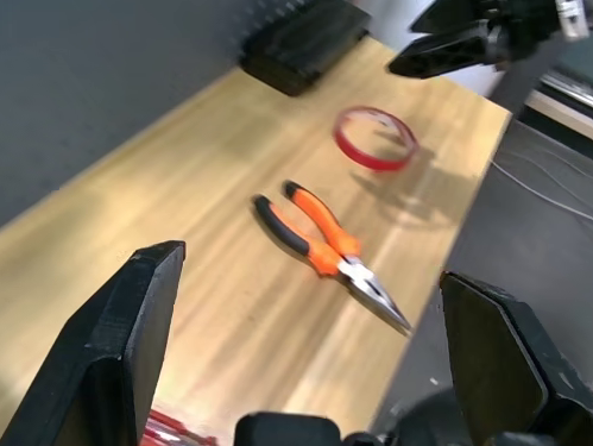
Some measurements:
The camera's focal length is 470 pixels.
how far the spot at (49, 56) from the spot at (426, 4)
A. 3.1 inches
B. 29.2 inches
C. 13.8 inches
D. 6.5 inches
B.
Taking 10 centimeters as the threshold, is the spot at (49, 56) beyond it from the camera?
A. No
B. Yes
B.
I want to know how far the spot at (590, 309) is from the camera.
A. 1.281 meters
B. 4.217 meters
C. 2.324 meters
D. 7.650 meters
A.
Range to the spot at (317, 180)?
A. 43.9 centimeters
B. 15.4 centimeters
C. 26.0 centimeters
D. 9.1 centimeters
A.
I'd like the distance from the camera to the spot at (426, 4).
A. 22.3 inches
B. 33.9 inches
B.
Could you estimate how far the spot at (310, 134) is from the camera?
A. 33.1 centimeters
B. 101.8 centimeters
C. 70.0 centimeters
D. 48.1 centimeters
D.
